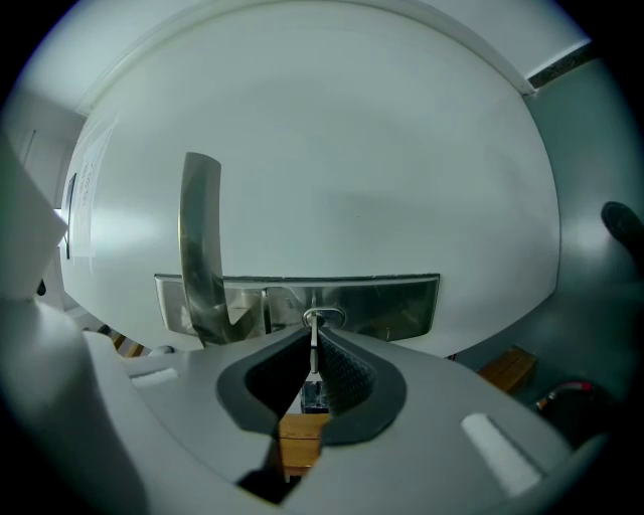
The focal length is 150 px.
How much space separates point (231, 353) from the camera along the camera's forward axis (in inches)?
2.42

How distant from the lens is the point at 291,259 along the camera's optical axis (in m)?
0.139

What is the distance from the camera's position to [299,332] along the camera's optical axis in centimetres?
9.6

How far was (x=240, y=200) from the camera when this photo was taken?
0.432ft

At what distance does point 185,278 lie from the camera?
0.306ft

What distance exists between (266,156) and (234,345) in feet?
0.517

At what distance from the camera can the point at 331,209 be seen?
135 mm

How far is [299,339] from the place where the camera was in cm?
8.9

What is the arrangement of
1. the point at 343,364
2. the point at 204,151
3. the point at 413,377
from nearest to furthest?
the point at 413,377
the point at 343,364
the point at 204,151

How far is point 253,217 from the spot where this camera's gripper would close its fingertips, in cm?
10.9

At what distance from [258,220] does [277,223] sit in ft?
0.062

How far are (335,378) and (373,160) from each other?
183mm

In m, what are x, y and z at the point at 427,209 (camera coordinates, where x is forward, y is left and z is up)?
(0.138, -0.110, 0.048)

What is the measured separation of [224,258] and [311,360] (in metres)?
0.122

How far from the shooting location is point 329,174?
132 mm

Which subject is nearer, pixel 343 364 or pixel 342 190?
pixel 343 364

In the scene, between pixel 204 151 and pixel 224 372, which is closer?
pixel 224 372

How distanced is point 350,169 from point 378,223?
5.8 centimetres

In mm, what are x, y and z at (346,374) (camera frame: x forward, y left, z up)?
(70, -13, -65)

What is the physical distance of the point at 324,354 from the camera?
0.298 ft

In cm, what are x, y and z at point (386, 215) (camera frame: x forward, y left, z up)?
(13.7, -6.2, 3.8)

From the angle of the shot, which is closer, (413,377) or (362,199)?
(413,377)

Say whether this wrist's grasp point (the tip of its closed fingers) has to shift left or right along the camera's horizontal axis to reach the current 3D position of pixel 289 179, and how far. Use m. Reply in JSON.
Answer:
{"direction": "left", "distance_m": 0.023}

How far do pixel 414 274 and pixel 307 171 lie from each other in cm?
14.7

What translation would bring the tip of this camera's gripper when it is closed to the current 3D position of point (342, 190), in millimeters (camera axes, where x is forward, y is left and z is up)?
(27, -26, 113)

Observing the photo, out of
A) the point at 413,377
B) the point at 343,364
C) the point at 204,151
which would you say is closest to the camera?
the point at 413,377

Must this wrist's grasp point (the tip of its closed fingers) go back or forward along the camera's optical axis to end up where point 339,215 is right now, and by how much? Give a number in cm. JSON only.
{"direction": "forward", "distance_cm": 2.9}
